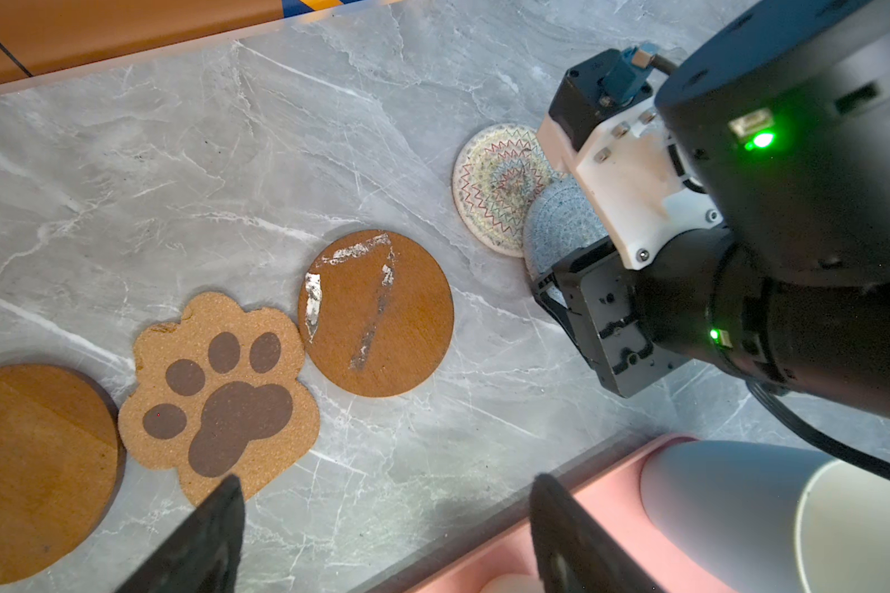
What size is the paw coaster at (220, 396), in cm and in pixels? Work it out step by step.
True span ≈ 11.8 cm
Opposite edges: (160, 323), (279, 473)
Span in the image = √((279 − 160)² + (473 − 323)²) = 191 px
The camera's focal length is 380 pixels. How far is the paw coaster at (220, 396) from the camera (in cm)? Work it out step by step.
Depth = focal length × true span ÷ span in the image = 380 × 11.8 ÷ 191 = 23.5 cm
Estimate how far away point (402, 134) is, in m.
0.305
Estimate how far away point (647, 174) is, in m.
0.178
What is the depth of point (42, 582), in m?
0.213
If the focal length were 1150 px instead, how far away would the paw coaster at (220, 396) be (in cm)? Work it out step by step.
Depth = focal length × true span ÷ span in the image = 1150 × 11.8 ÷ 191 = 71.0 cm
